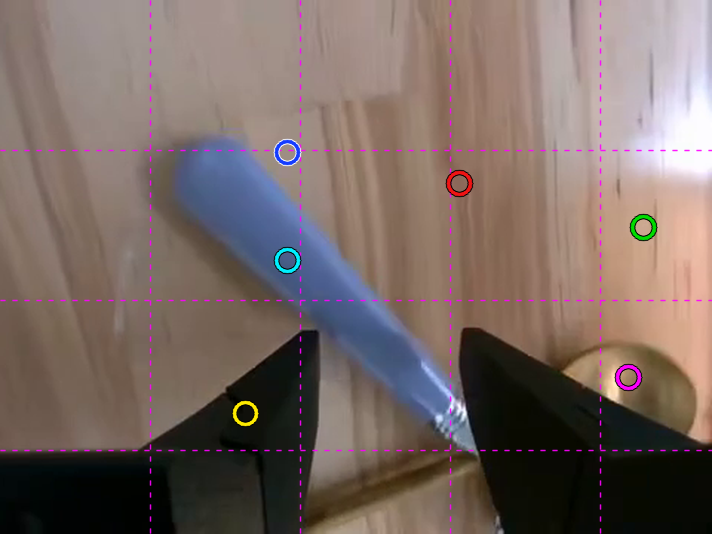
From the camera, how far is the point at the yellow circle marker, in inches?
2.6 inches
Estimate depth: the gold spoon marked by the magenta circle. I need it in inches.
5.9 inches
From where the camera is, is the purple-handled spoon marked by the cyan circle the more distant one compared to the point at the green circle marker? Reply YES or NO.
NO
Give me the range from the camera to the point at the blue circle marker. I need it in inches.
4.5 inches
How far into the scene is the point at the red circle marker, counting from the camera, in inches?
5.1 inches
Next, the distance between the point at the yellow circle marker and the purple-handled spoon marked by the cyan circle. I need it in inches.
2.0 inches
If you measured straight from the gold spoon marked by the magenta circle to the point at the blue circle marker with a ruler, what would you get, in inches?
4.9 inches
